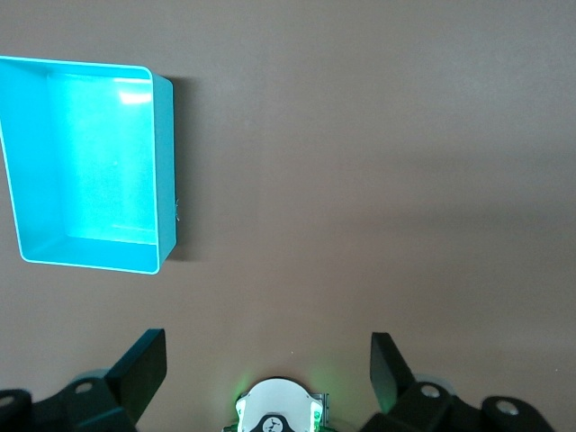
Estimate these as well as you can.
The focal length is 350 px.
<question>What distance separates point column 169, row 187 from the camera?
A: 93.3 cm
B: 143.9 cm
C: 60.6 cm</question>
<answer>C</answer>
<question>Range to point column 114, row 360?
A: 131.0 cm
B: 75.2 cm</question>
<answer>B</answer>
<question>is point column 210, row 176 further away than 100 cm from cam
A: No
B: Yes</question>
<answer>A</answer>
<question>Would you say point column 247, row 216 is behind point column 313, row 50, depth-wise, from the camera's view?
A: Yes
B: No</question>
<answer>A</answer>
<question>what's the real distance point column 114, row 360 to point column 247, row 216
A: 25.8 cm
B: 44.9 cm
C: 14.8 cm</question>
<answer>B</answer>
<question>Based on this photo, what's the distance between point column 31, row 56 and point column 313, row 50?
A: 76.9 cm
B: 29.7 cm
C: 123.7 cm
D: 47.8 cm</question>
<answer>D</answer>
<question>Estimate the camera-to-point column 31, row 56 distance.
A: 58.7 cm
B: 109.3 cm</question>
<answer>A</answer>
